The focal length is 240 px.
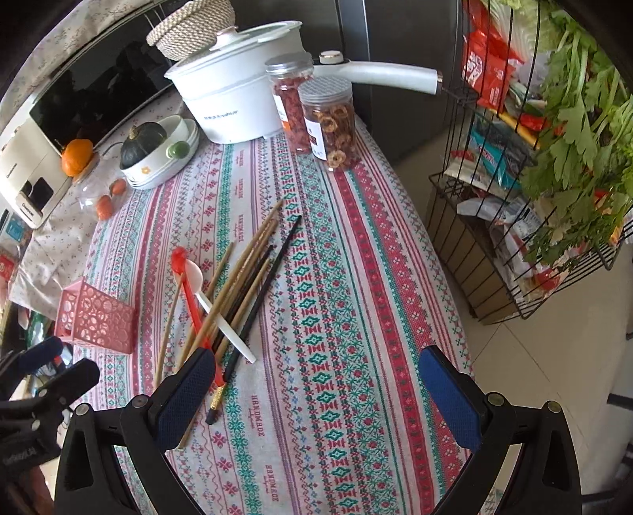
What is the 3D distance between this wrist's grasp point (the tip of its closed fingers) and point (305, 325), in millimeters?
97

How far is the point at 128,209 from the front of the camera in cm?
35.7

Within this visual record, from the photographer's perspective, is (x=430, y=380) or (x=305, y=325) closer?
(x=430, y=380)

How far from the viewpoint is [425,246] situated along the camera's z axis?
0.238 m

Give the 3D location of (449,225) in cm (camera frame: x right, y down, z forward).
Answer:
(24.9, -10.1, 40.7)

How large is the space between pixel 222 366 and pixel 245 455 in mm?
94

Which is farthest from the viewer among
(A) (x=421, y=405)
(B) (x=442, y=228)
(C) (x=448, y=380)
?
(B) (x=442, y=228)

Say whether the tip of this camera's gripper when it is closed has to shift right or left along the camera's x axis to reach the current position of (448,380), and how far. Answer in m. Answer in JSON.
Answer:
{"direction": "right", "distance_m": 0.049}

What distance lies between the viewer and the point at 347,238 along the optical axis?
25.6 cm

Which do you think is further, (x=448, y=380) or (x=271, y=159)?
(x=271, y=159)

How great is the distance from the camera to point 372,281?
23.1cm

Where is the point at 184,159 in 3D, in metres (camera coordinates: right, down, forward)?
(-0.234, -0.210, 0.345)

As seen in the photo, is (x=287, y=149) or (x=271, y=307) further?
(x=287, y=149)

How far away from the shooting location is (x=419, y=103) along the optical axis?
493mm

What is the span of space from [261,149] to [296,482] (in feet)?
1.428

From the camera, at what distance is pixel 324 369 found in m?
0.206

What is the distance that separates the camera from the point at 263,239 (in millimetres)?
267

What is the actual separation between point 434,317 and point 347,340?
8.3cm

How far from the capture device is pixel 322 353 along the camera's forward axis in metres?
0.212

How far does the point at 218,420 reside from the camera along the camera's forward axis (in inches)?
7.82

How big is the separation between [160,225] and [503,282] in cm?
54.4

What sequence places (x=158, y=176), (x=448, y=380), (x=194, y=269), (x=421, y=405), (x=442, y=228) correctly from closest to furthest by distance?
(x=448, y=380)
(x=421, y=405)
(x=194, y=269)
(x=158, y=176)
(x=442, y=228)

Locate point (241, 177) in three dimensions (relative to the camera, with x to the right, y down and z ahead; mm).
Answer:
(-113, -149, 325)

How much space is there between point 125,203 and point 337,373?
503 millimetres

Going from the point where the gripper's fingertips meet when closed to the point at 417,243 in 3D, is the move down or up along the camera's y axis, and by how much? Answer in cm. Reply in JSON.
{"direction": "up", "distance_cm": 7.3}

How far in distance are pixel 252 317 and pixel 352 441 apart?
15.1 centimetres

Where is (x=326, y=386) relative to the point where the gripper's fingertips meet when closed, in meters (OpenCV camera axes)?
(0.006, 0.058, 0.071)
